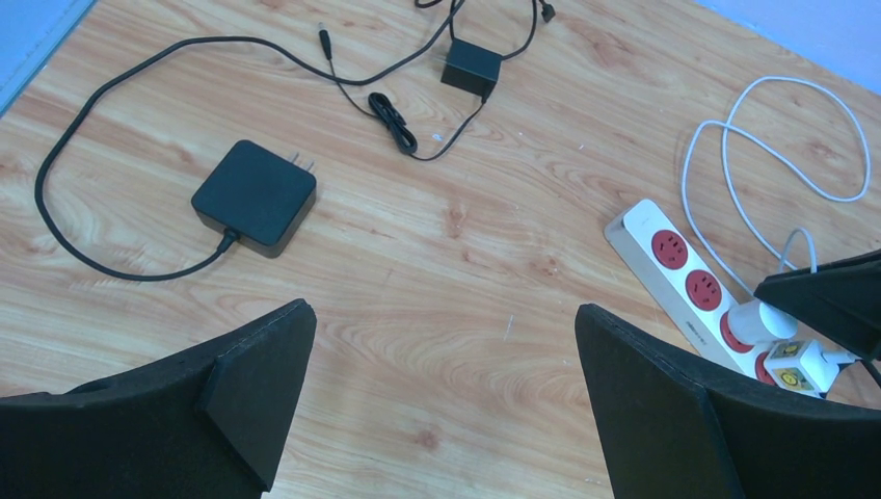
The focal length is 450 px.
- Identify the black adapter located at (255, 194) and give its position relative to the camera as x, y, z in inches, using the axes x right, y down, z forward.
= [-5.1, -1.6, 11.9]
- Measured from the camera, what are the coordinates of the power strip along x right, y down, z forward? Please use inches.
= [7.1, 0.0, 15.0]
